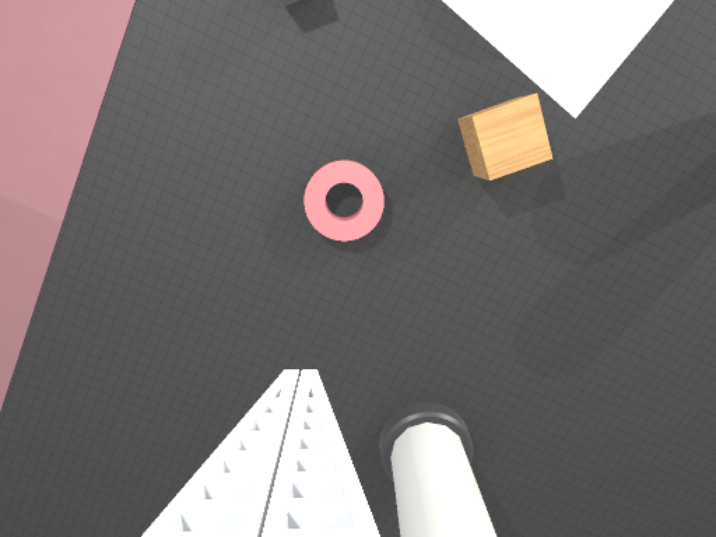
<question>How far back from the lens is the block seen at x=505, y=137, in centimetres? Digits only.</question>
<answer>36.8</answer>
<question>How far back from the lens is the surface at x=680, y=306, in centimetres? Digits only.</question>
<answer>46.0</answer>
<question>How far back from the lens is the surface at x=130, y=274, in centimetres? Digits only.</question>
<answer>44.0</answer>
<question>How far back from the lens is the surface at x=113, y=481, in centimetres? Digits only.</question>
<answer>49.5</answer>
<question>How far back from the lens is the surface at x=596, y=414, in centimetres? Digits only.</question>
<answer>48.8</answer>
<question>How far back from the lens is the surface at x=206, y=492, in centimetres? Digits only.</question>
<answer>8.0</answer>
